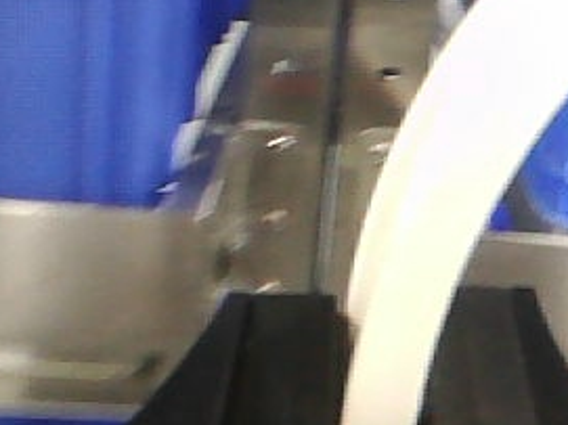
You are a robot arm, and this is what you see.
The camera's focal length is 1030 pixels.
> Give the 3D distance separating pixel (537, 55) and pixel (223, 317).
1: 7 centimetres
2: 4 centimetres
3: 2 centimetres
2
> What's the range from the camera to the slim white curved PVC pipe seen at (552, 49)?
1: 9 centimetres
2: 5 centimetres
1
> Which is nearer to us in this shot, pixel (420, 283) or pixel (516, 174)?
1: pixel (516, 174)
2: pixel (420, 283)
2
